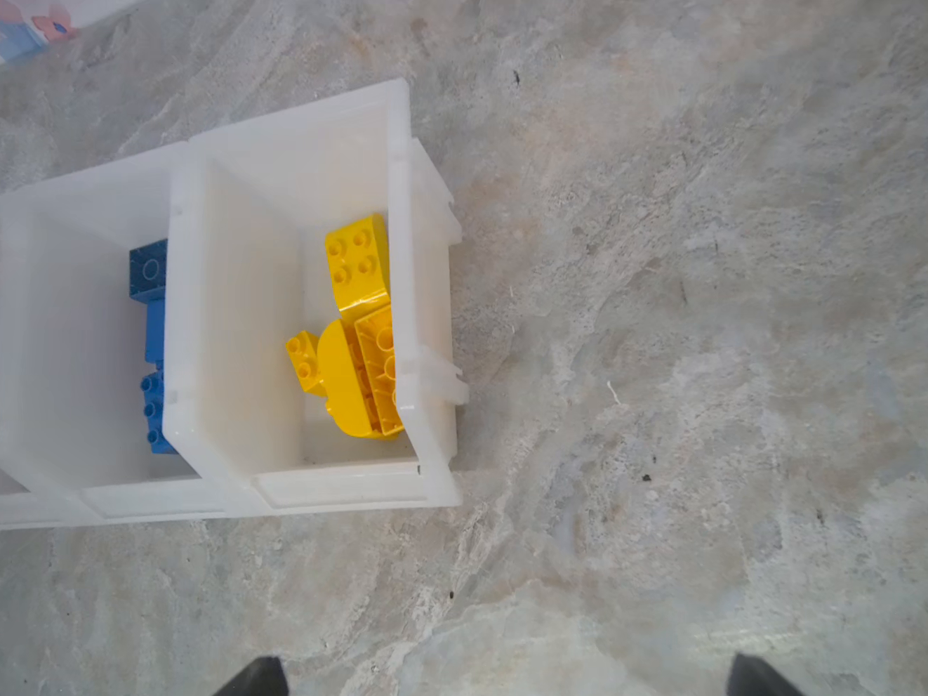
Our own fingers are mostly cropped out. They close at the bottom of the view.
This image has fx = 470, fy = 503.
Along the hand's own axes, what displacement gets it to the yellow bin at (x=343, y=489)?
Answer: 83mm to the left, 53mm down, 139mm forward
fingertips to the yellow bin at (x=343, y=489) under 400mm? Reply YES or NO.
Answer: YES
